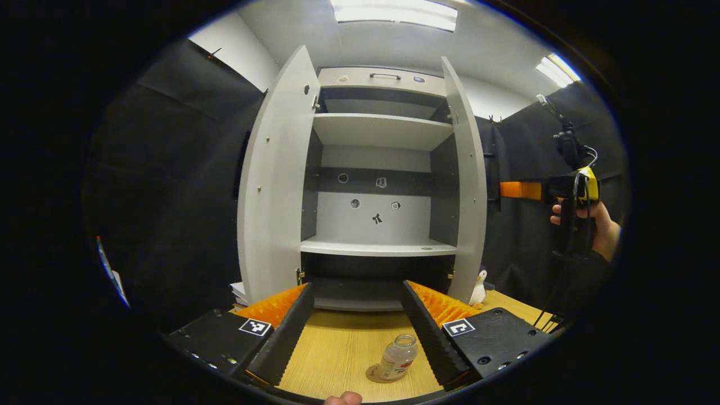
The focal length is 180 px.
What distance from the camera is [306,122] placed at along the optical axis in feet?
1.425

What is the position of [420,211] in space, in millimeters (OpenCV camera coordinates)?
(261, 30, 733)

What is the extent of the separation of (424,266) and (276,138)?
73.1cm

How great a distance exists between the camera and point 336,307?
44.1 cm

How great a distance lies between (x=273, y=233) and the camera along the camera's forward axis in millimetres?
303

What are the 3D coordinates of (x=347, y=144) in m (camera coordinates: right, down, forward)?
(-0.048, -0.296, 0.724)

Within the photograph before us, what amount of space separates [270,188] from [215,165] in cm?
73.1

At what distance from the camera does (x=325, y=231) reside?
0.738m

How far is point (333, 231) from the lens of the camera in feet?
2.421

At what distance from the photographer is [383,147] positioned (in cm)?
73.1

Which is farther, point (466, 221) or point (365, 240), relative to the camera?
point (365, 240)

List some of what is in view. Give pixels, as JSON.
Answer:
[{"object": "wooden table", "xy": [337, 349]}]

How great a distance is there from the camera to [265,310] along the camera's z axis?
0.291ft

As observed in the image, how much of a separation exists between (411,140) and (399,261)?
55.0 centimetres

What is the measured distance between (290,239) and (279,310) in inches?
12.22

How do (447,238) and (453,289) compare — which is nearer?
(453,289)

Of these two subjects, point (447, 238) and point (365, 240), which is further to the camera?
point (365, 240)

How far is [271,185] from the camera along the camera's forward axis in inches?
11.49
